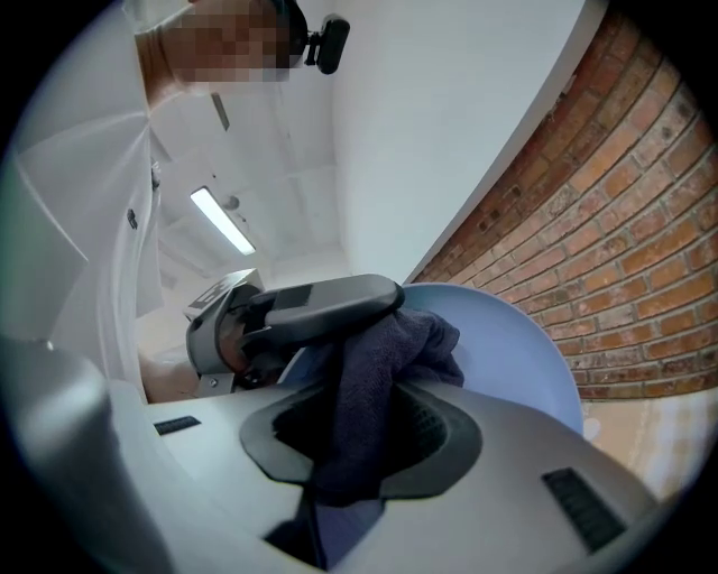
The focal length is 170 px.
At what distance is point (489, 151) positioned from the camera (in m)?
0.33

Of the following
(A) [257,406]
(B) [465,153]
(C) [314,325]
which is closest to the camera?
(A) [257,406]

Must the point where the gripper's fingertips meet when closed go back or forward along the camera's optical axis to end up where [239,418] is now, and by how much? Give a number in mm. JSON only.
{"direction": "back", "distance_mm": 62}

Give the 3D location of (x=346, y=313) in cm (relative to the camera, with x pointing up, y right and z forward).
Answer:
(-1.4, -0.8, 9.1)

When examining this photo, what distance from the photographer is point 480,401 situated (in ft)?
0.18

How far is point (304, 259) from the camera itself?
3.10 meters

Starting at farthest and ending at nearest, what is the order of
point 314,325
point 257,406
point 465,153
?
point 465,153 > point 314,325 > point 257,406

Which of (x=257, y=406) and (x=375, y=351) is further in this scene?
(x=375, y=351)

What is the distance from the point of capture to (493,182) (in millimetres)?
388

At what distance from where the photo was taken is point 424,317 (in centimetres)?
11.4

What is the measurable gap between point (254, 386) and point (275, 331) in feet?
0.20

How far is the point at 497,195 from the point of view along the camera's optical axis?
0.47 metres

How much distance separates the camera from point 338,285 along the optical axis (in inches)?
4.13

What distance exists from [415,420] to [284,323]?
0.09m

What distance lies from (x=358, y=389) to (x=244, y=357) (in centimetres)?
8.6

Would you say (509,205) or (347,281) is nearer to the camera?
(347,281)

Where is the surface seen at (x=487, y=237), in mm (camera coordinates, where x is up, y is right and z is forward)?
(214, 540, 611)

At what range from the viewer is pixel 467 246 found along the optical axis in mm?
742

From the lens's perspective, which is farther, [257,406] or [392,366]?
[392,366]

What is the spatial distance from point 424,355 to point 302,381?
8.5cm

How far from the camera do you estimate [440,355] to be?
11.6 centimetres

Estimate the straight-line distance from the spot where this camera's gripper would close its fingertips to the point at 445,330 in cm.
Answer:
7.6

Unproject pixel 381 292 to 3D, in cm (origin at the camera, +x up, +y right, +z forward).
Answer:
(-0.3, 1.2, 9.5)

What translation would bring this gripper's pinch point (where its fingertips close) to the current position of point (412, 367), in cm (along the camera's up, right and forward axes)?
(-0.4, 4.3, 0.5)

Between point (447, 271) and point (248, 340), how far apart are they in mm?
1051

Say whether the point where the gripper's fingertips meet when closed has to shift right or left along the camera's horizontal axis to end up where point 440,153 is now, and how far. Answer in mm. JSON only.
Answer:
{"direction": "right", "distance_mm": 294}

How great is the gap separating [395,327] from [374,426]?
0.06 meters
